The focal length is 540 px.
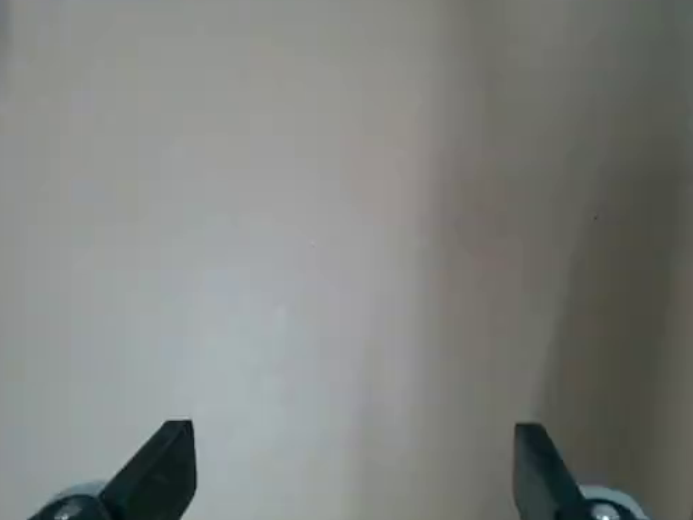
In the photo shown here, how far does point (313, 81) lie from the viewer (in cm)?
55.8

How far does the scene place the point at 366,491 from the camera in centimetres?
58.7

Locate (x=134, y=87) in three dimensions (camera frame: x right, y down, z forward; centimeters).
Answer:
(-21.6, -17.7, 56.7)

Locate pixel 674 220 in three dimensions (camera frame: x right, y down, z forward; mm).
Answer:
(348, -42, 549)

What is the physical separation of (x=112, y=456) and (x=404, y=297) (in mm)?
356

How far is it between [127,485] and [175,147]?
0.503m

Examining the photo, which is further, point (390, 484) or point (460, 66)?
point (390, 484)

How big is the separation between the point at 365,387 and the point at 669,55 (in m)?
0.474

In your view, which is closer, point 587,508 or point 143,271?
point 587,508

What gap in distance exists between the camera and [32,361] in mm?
593

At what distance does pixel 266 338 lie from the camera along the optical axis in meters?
0.579

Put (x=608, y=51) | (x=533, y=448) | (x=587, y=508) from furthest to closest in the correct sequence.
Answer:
(x=608, y=51) > (x=533, y=448) > (x=587, y=508)

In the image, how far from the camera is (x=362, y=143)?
560 mm

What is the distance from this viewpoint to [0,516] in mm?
607

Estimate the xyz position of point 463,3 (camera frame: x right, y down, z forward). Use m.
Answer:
(0.120, -0.263, 0.545)

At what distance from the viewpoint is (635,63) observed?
0.540m

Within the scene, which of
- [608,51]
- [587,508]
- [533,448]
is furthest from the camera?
[608,51]

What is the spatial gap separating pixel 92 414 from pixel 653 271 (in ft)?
2.020

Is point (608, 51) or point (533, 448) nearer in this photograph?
point (533, 448)

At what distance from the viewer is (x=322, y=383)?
22.84 inches

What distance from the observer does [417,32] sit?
0.549 m

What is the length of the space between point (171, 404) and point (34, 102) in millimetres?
342

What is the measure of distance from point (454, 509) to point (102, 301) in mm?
437
